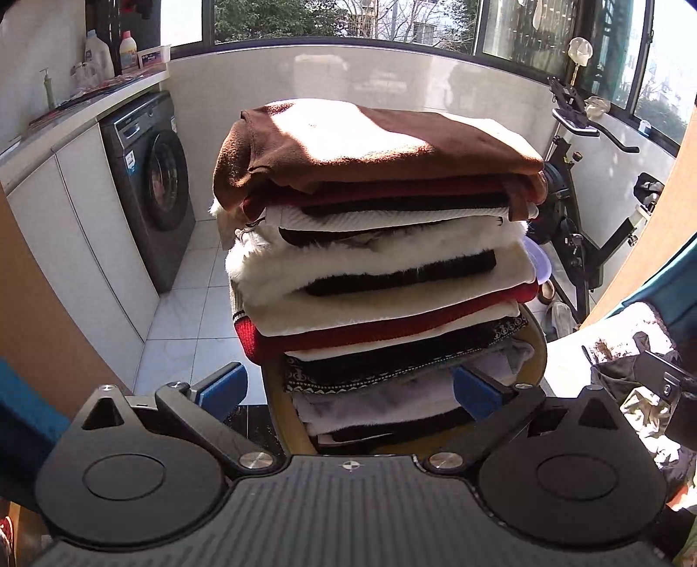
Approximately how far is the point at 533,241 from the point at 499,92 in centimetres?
89.5

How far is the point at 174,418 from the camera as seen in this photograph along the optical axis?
2.93 inches

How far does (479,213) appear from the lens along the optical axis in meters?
0.399

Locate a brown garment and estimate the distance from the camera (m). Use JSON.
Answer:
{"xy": [370, 144], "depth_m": 0.365}

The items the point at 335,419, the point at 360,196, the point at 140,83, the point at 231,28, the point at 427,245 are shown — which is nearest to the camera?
the point at 360,196

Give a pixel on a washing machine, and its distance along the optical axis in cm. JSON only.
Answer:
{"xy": [152, 183], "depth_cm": 112.2}

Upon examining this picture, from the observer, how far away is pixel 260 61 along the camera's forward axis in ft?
4.148

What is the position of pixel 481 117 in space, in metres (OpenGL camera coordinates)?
(0.761, 0.996, -1.598)

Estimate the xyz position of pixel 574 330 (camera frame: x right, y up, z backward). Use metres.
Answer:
(1.085, -0.198, -1.300)

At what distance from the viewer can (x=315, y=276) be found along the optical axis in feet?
1.349

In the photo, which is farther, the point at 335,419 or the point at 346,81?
the point at 346,81

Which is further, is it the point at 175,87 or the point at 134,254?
the point at 175,87

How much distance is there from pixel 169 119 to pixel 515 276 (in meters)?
1.594

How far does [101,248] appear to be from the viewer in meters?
0.849

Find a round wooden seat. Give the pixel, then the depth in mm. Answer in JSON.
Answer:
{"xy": [279, 419], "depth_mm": 442}

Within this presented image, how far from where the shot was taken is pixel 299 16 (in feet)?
3.913

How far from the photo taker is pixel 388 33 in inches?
51.47

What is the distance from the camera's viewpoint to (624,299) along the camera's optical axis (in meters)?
0.769

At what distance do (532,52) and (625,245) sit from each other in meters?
1.327

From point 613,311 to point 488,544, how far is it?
116.0cm
